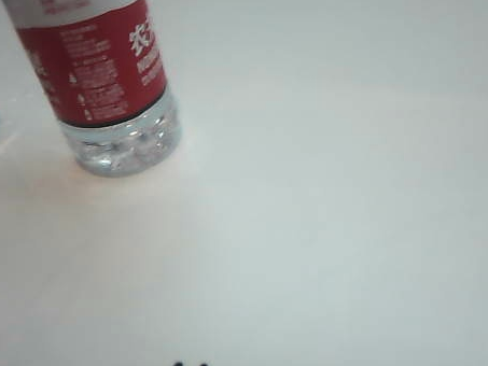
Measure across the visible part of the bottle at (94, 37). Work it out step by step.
True span ≈ 5.2 cm
Edges: (33, 65), (148, 14)
Apparent span = sqrt((148 - 33)^2 + (65 - 14)^2) = 126 px
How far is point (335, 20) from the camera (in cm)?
36.2
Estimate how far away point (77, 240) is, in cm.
24.5
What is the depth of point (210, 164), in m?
0.27
